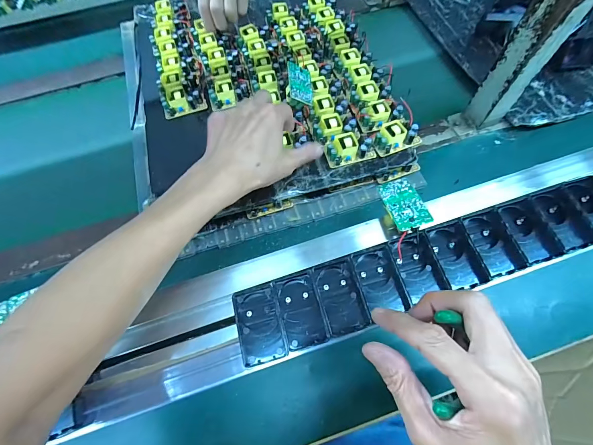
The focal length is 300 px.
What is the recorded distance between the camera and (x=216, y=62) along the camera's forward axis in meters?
0.46

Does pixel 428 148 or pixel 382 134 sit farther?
pixel 428 148

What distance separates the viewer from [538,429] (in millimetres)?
176

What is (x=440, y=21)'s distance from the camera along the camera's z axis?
55.6 cm

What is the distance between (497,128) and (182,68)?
49.5 centimetres

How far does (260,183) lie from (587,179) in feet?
1.23

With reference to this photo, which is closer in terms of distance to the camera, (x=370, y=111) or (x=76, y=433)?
(x=76, y=433)

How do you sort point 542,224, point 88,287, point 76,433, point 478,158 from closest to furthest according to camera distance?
point 88,287, point 76,433, point 542,224, point 478,158

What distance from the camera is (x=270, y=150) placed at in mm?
317

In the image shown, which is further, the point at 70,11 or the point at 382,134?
the point at 70,11

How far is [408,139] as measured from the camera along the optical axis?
393 millimetres

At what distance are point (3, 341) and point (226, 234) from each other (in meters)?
0.23

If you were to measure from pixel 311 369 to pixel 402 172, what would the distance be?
281 mm

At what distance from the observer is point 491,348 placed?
19.2cm

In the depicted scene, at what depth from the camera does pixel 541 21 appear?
0.33m

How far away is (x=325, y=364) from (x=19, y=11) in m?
0.81

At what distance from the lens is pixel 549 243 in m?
0.32

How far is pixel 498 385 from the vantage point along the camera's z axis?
17.2 centimetres

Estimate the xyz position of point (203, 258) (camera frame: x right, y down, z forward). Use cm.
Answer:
(-12.5, 4.8, 40.1)

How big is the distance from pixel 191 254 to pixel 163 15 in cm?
42.4

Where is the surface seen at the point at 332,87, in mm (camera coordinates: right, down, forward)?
(51, -193, 430)

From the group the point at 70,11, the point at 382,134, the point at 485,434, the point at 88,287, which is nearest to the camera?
the point at 485,434

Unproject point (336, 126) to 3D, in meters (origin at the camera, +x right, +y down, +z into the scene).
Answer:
(0.054, -0.129, 0.402)
